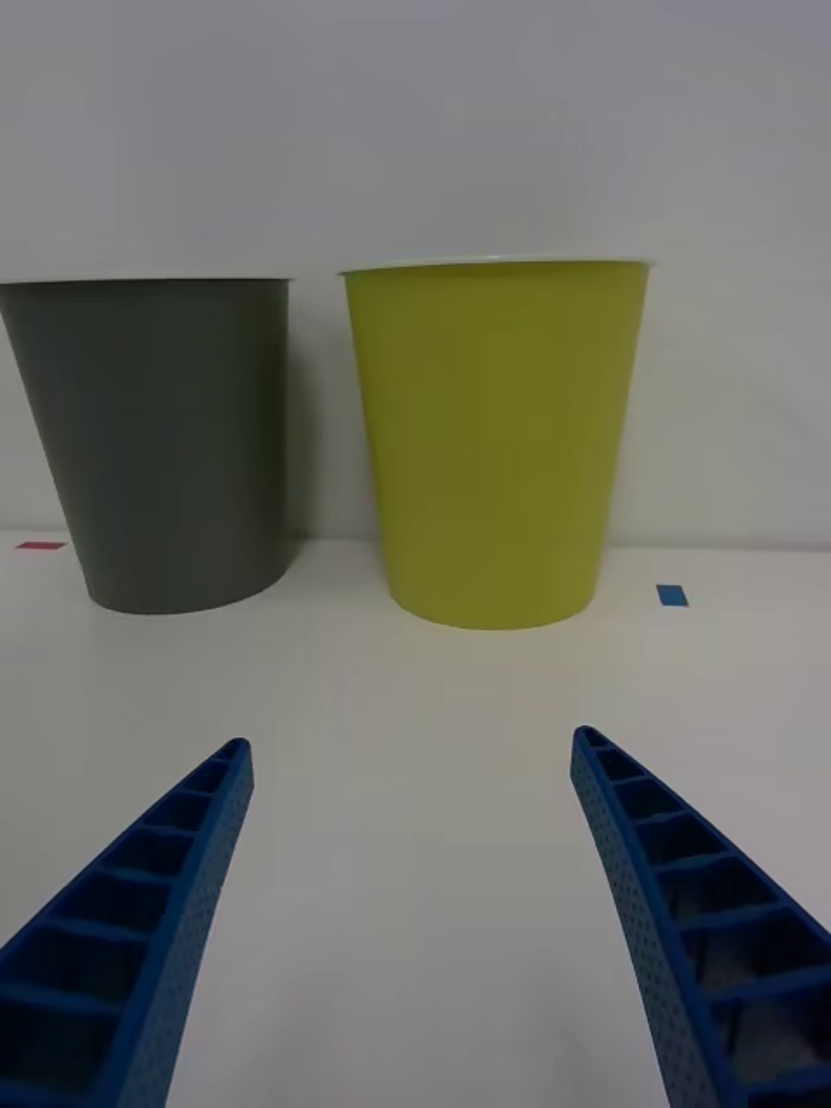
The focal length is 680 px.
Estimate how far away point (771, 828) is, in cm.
28.5
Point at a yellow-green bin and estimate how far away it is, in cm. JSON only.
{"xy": [494, 428], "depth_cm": 40.8}
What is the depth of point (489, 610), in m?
0.460
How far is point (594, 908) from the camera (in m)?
0.250
